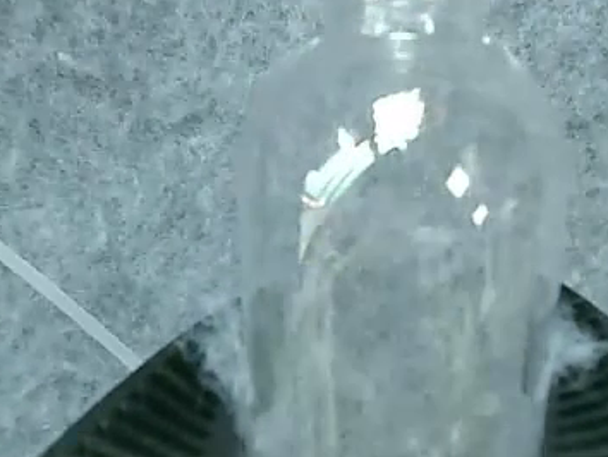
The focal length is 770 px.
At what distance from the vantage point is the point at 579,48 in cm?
14.9

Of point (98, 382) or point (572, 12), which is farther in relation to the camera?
point (98, 382)

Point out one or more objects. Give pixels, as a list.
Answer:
- uncapped bottle (402,181)

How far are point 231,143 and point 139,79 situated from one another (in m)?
0.023

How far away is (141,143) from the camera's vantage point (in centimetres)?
16.1

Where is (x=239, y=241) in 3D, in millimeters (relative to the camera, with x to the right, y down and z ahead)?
(-14, 3, 164)

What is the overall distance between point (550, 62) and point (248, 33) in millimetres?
60

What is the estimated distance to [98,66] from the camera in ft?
0.522

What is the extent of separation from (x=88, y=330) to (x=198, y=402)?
2.81 inches

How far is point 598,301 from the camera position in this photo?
6.27 inches

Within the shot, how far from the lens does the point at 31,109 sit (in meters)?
0.162

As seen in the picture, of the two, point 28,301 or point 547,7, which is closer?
point 547,7

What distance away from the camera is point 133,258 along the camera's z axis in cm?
16.7

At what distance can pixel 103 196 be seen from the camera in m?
0.165

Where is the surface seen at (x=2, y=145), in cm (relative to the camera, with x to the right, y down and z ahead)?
(-6.3, -1.8, 16.4)

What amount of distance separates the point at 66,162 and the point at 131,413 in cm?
7.7

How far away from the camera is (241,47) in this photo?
0.155 m
